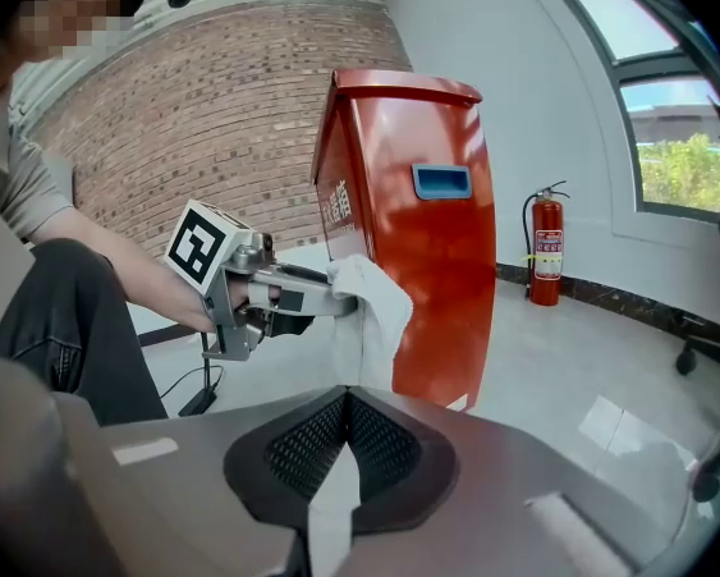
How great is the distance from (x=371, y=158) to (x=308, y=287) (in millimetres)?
134

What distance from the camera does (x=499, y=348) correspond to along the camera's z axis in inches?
19.25

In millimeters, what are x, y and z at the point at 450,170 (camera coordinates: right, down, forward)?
(100, -128, 184)

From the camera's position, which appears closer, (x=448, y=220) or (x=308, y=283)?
(x=308, y=283)

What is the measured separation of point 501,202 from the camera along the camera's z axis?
0.880 m

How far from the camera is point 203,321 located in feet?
0.555

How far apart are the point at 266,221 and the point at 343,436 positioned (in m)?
1.154

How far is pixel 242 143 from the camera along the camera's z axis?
85.4cm

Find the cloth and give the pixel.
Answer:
(372, 310)

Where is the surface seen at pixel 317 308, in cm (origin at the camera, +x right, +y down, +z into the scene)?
(-3.9, 1.9, 17.5)

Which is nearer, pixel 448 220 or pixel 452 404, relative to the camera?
pixel 448 220

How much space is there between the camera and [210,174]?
839 millimetres

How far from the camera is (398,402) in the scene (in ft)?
0.265

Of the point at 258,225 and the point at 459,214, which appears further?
the point at 258,225

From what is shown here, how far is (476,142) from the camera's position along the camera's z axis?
0.617 feet

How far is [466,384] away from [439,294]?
7.29 inches

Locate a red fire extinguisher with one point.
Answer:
(547,247)

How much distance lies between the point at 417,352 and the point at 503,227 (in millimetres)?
1078

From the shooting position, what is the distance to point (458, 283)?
22.3 cm
